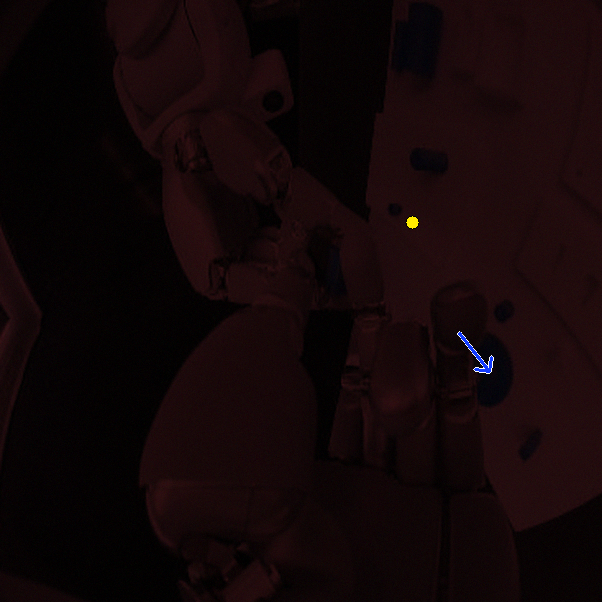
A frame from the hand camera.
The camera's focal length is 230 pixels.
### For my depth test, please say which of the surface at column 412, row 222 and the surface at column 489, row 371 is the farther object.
surface at column 412, row 222

